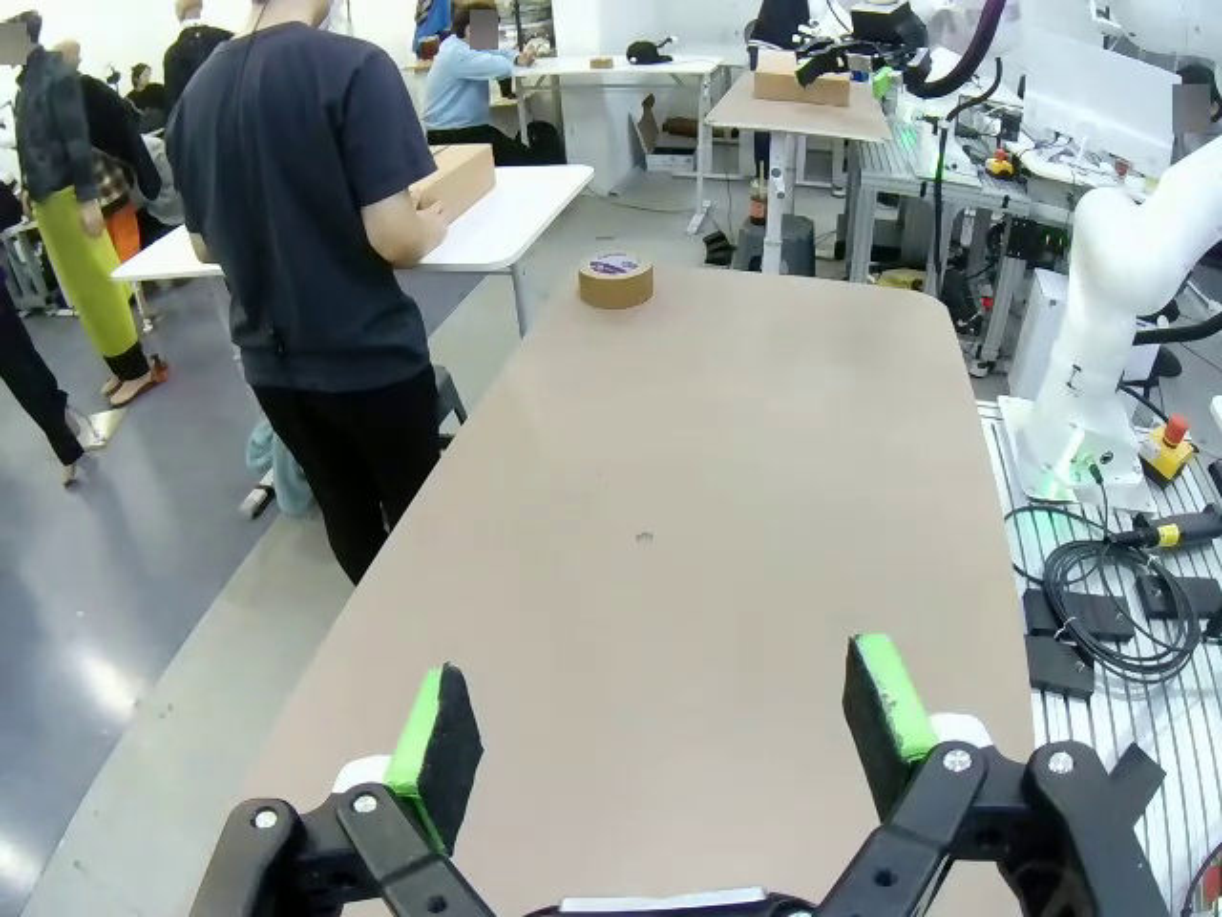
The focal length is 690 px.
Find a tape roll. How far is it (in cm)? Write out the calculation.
Position in the image: (617, 277)
Edge pixels: (579, 280), (653, 280)
Span in pixels = 653 - 579 = 74 px
True span ~ 10.7 cm
Distance from the camera = focal length * true span / span in pixels = 690 * 10.7 / 74 = 99.8 cm
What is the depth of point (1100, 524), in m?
0.779
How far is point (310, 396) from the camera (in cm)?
108.4
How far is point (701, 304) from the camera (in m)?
0.968
